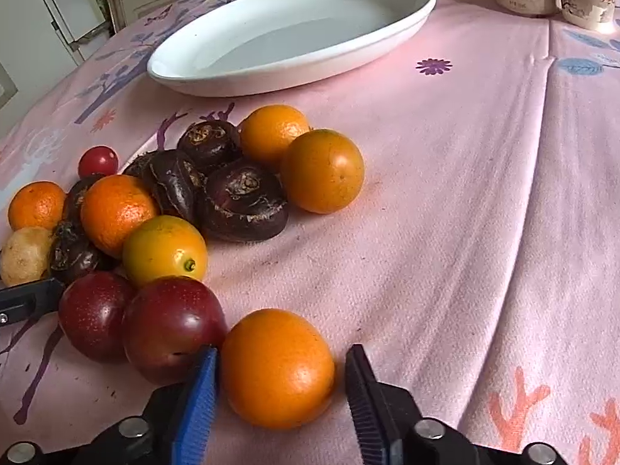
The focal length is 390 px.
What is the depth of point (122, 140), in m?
0.29
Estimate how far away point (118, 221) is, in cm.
16.8
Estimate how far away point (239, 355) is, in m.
0.11
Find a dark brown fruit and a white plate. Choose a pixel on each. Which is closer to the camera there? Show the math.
Dark brown fruit: pixel (241, 202), depth ≈ 16.9 cm
White plate: pixel (293, 34), depth ≈ 32.1 cm
Comparison: 16.9 < 32.1
Closer to the camera: dark brown fruit
